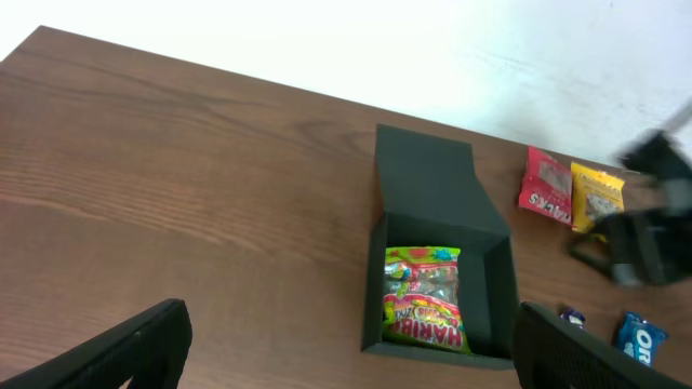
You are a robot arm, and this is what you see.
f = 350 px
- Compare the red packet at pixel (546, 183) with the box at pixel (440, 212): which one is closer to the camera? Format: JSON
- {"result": "box"}
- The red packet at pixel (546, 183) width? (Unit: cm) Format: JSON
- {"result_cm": 9.6}
